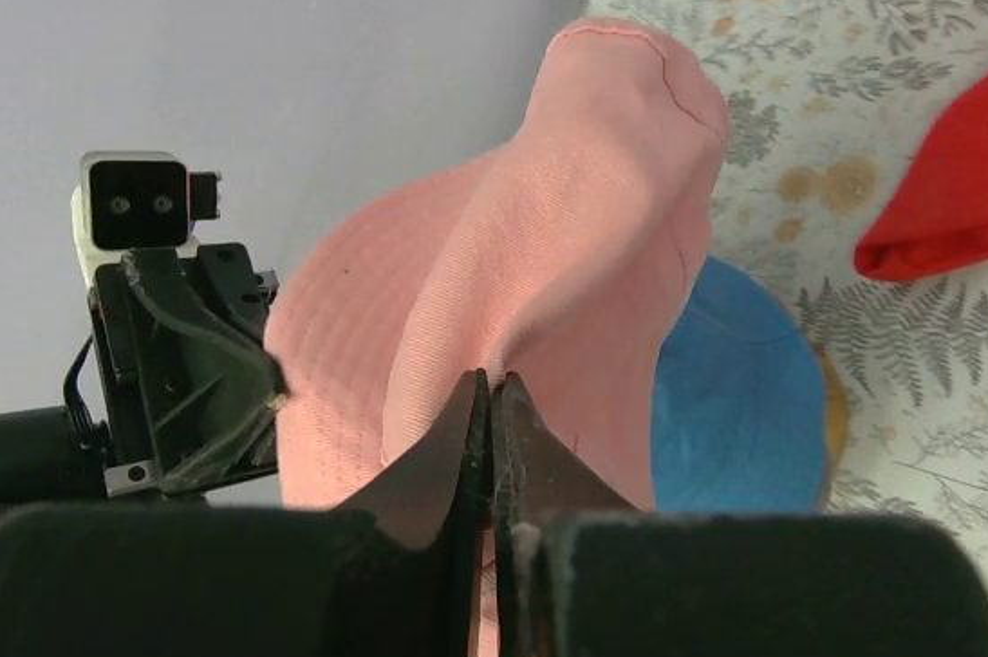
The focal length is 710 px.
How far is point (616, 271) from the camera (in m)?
0.171
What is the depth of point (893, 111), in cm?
52.7
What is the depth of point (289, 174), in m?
0.731
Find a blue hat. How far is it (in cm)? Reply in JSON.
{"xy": [739, 387], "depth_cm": 40.4}
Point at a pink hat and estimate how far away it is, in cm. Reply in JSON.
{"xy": [544, 260], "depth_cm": 16.4}
